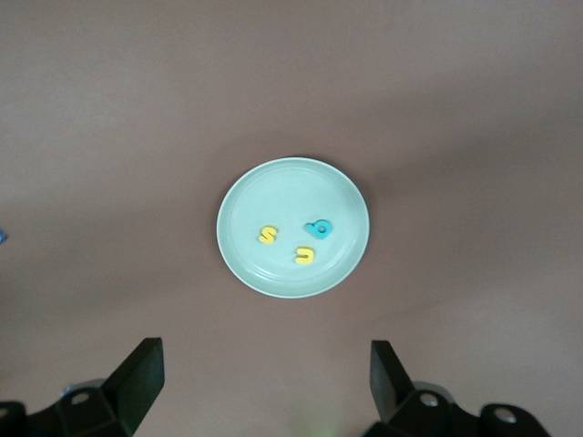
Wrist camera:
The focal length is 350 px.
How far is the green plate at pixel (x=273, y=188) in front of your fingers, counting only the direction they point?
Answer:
30.6 centimetres
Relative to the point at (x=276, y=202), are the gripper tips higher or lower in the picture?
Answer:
lower
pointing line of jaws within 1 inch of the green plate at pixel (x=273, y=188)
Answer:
no
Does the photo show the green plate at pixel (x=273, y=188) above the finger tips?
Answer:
yes
